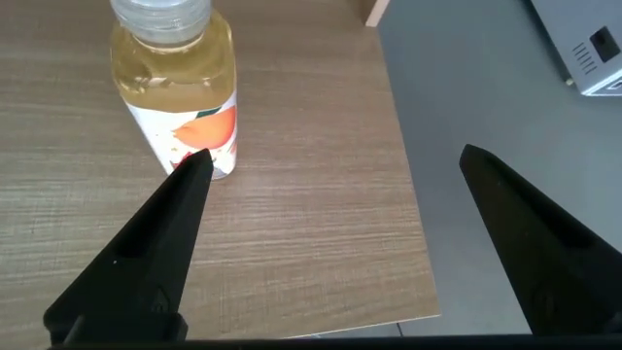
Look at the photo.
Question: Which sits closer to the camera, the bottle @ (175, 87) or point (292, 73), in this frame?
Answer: The bottle @ (175, 87).

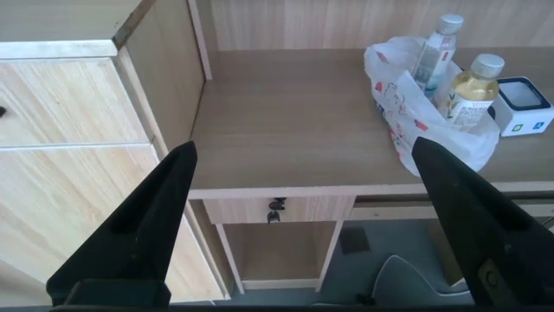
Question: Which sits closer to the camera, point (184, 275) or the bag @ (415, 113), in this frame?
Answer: The bag @ (415, 113).

